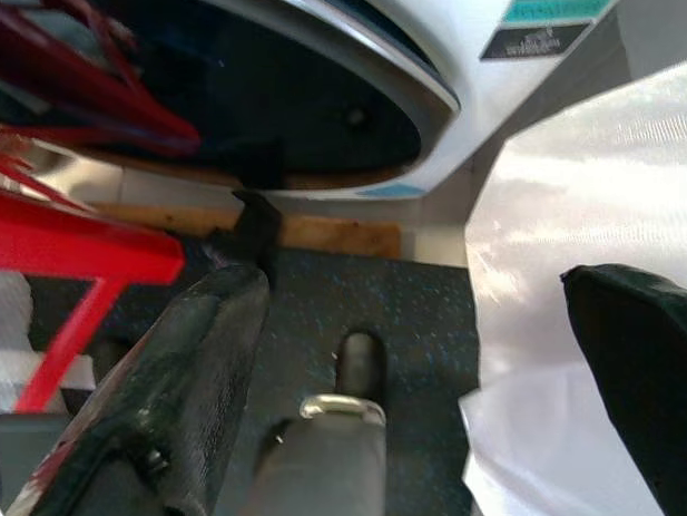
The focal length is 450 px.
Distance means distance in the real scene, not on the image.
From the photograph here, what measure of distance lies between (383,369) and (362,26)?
0.52 metres

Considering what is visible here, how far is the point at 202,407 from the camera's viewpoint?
6.5 cm

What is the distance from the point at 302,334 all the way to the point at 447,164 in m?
0.34

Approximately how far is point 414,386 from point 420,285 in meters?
0.14

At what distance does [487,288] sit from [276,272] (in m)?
0.39

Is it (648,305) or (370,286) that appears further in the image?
(370,286)

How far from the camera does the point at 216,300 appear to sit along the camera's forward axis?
7.3 centimetres

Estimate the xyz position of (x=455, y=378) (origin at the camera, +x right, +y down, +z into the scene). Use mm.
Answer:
(159, 169, 636)

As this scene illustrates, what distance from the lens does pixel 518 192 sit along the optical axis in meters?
0.28

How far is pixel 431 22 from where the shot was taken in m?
0.18

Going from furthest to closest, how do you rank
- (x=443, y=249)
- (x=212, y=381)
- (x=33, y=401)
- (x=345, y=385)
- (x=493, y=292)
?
(x=443, y=249), (x=345, y=385), (x=33, y=401), (x=493, y=292), (x=212, y=381)

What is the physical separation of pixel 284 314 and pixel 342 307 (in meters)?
0.08

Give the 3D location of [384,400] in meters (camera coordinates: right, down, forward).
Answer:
(0.058, 0.199, 0.631)

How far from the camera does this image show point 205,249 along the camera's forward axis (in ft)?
2.01

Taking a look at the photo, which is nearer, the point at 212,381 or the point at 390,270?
the point at 212,381

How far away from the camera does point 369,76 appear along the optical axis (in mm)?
202

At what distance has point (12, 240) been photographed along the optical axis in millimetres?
397

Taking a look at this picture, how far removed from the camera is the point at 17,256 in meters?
0.41

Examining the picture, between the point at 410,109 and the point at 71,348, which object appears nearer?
the point at 410,109

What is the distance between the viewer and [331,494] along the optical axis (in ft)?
0.64

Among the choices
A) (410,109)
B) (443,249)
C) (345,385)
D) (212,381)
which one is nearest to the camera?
(212,381)

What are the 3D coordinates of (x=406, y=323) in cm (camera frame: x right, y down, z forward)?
(9.0, 9.3, 64.0)
